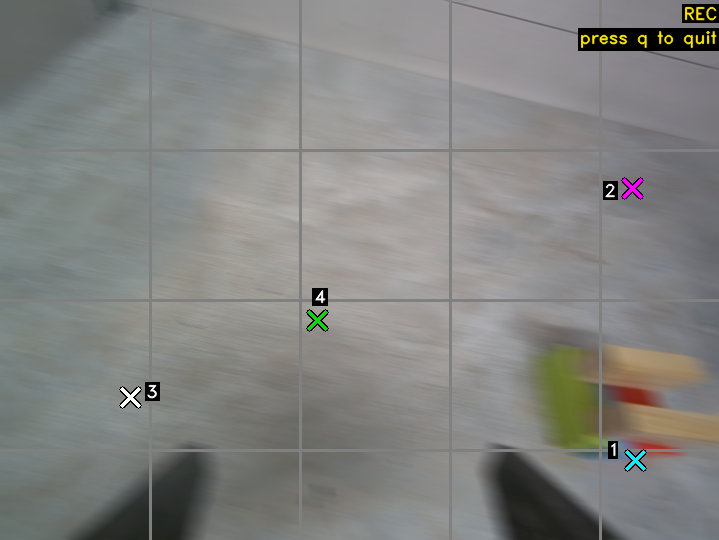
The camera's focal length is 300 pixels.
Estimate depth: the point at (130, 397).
It's 7.0in away.

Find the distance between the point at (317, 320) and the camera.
The camera is 8.9in from the point at (317, 320).

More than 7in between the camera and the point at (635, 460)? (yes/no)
Yes.

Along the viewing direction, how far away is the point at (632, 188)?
Approximately 15.6in.

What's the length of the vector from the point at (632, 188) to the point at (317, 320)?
About 16.9in.

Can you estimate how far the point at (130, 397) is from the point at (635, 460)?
Around 13.6in.

